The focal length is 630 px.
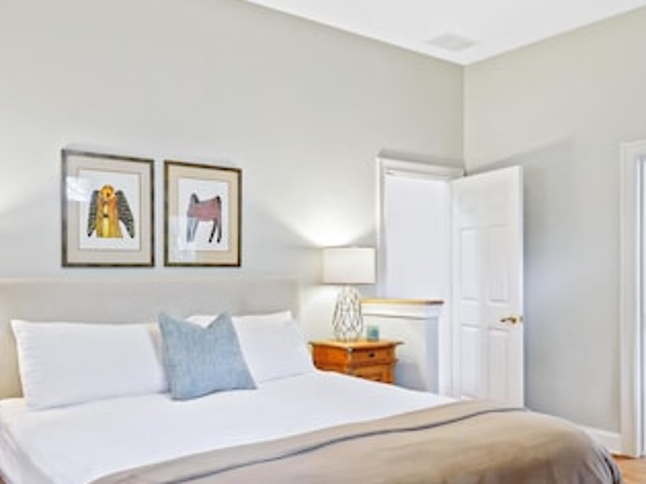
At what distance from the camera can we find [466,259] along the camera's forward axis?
5.25 meters

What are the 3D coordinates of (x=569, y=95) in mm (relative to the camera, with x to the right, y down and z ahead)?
(1805, -1073, 4902)

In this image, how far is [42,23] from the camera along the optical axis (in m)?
3.40

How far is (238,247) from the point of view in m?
4.12

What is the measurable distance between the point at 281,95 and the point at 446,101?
171cm

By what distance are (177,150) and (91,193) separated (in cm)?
62

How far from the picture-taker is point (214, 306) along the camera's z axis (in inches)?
153

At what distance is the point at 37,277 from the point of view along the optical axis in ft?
10.8

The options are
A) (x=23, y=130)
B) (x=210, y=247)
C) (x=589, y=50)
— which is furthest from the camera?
(x=589, y=50)

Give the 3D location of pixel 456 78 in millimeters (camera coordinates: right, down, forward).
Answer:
(1121, -1381, 5602)

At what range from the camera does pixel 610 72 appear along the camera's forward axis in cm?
467

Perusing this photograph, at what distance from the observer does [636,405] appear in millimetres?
4423

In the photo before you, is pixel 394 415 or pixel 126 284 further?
pixel 126 284

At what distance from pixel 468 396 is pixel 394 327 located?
1.07 m

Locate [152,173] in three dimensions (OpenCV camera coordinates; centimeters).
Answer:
(-103, -41, 376)

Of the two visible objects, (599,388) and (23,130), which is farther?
(599,388)

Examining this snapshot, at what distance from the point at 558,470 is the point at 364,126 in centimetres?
313

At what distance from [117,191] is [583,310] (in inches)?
133

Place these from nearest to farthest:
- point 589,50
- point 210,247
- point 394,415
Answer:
1. point 394,415
2. point 210,247
3. point 589,50

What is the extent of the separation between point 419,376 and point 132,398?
7.33 ft

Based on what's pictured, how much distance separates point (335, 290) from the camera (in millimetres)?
4667

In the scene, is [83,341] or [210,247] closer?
[83,341]

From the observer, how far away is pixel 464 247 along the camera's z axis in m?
5.28
